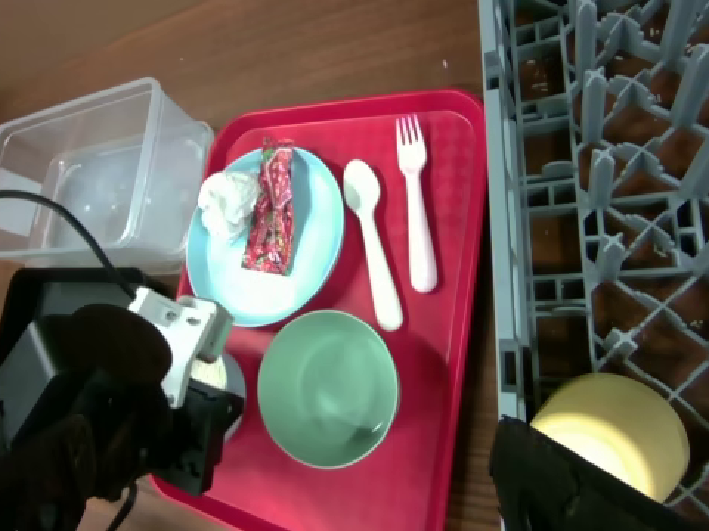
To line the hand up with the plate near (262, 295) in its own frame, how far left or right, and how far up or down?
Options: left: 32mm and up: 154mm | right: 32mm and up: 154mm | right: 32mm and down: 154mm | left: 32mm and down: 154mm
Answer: left: 32mm and down: 154mm
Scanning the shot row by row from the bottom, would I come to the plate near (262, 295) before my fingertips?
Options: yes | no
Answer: no
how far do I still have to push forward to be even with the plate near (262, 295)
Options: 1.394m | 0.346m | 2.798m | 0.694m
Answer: 0.346m
